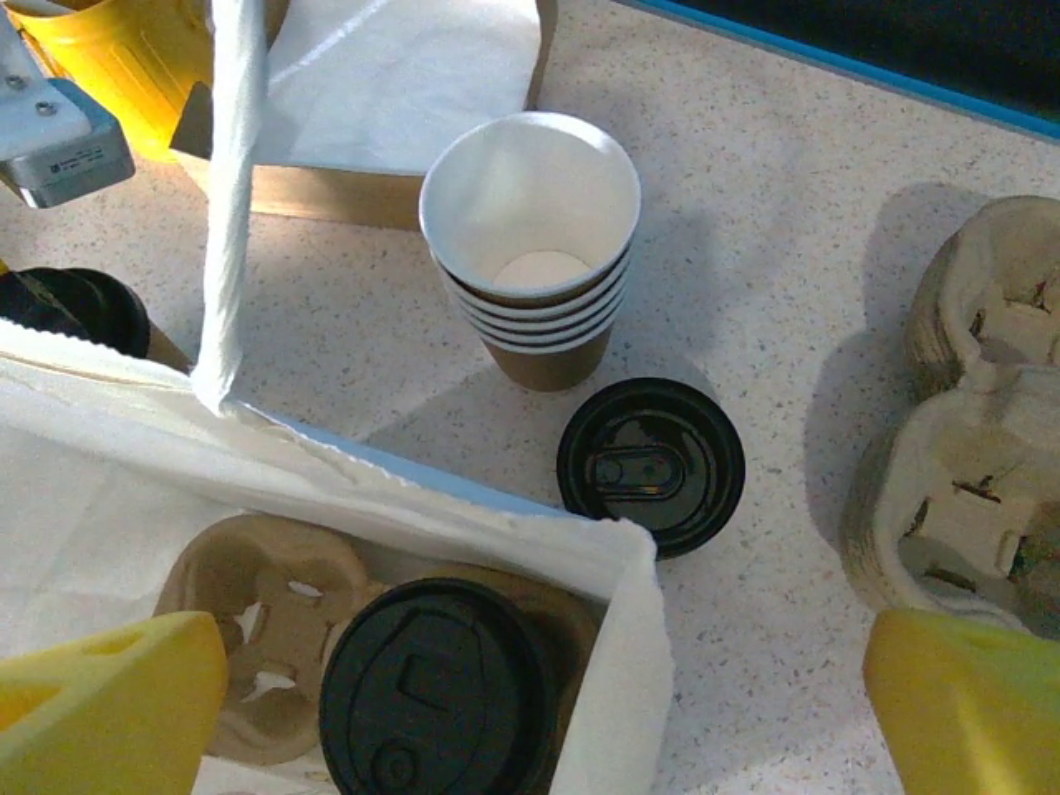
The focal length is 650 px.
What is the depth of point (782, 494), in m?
0.347
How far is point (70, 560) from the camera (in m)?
0.366
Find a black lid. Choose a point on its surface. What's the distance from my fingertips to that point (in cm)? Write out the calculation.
Where the fingertips would meet: pixel (542, 645), depth ≈ 9.3 cm
Black lid: pixel (650, 451), depth ≈ 33.5 cm
Forward = object depth − fingertip depth = 33.5 − 9.3 = 24.2 cm
Right of the fingertips ≈ 5.9 cm
Down from the fingertips ≈ -1.0 cm
Total distance = √(forward² + right² + down²) = √(24.2² + 5.9² + (-1.0)²) = 24.9 cm
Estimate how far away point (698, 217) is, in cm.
41.3
